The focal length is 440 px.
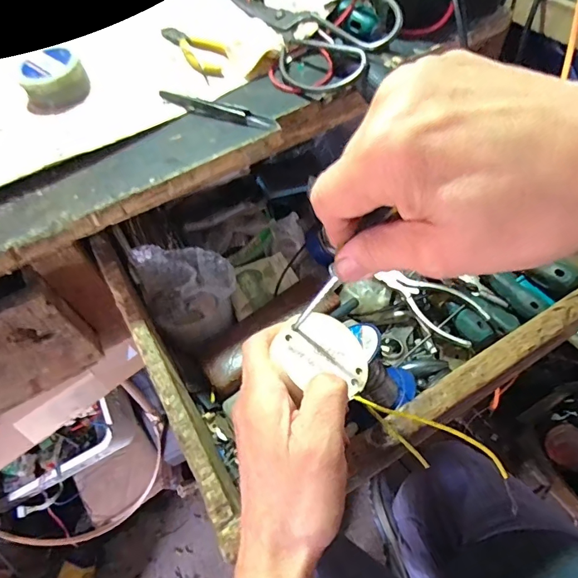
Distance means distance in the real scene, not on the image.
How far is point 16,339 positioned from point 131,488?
533mm

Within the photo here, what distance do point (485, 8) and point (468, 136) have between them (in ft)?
1.127

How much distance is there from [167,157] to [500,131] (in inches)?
10.05

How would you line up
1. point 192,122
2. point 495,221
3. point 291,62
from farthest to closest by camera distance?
point 291,62 → point 192,122 → point 495,221

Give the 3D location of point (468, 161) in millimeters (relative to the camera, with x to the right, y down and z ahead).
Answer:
(61, -43, 148)

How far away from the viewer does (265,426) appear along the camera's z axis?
23.5 centimetres

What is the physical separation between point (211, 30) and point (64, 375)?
375 mm

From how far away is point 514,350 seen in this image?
325 millimetres

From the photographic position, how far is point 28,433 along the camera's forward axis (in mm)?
673

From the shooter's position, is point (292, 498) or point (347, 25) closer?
point (292, 498)

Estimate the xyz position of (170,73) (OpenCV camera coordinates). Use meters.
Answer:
(-0.107, -0.195, 0.394)

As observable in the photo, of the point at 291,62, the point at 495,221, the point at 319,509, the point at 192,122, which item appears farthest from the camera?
the point at 291,62

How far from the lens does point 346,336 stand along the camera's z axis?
29.4cm

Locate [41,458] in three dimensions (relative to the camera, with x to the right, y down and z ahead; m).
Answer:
(-0.420, 0.288, 0.739)

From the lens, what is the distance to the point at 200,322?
42.1cm

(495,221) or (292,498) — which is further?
(292,498)

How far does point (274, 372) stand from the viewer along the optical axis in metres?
0.262

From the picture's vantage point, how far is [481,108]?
0.150 m

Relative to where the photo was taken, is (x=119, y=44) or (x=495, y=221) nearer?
(x=495, y=221)

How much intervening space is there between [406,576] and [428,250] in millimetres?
789

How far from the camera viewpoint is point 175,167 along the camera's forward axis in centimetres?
32.9

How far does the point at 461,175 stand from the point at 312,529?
0.181m

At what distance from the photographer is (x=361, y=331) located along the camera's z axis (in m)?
0.378
